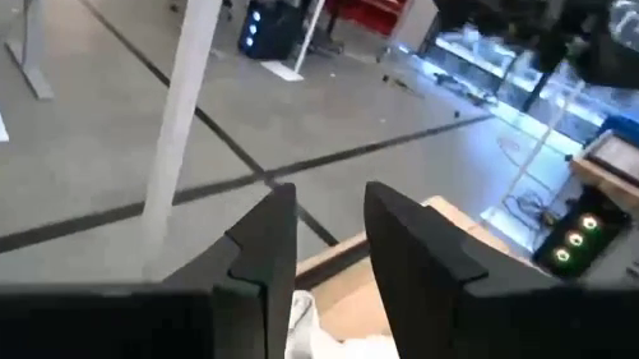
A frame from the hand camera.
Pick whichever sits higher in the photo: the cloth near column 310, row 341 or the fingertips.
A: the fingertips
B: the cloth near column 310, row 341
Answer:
A
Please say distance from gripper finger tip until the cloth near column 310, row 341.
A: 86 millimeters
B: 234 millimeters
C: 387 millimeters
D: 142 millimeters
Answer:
C
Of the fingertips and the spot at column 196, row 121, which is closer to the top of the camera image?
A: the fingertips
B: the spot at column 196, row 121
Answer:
B
